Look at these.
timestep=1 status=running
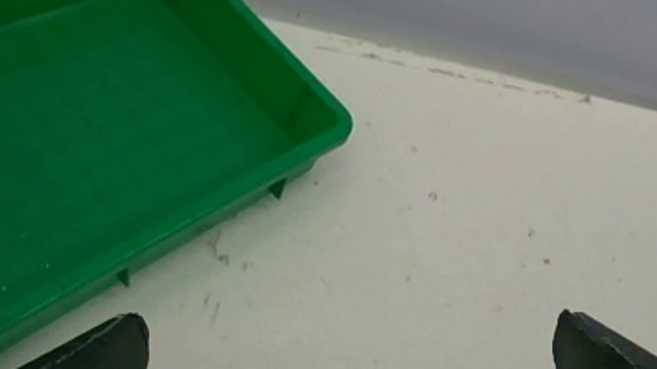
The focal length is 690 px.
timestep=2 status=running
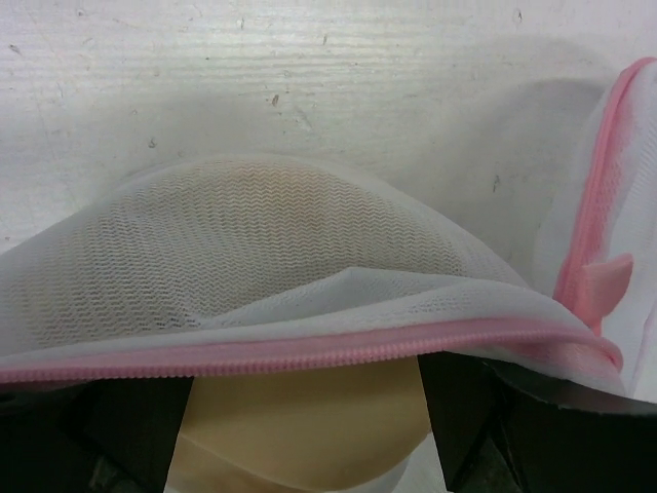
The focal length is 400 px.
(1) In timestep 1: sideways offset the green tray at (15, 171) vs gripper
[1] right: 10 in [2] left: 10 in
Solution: 2
